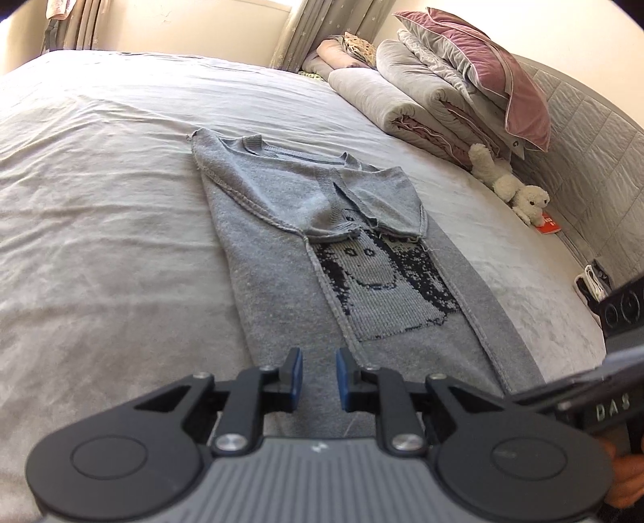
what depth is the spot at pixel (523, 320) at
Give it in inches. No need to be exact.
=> 14 inches
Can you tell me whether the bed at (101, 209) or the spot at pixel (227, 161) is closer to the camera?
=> The bed at (101, 209)
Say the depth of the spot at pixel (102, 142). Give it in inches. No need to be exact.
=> 11 inches
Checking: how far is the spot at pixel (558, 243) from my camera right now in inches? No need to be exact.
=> 30 inches
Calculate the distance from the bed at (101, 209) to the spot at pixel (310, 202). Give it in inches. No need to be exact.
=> 8 inches
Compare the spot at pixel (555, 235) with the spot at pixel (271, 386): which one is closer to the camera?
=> The spot at pixel (271, 386)
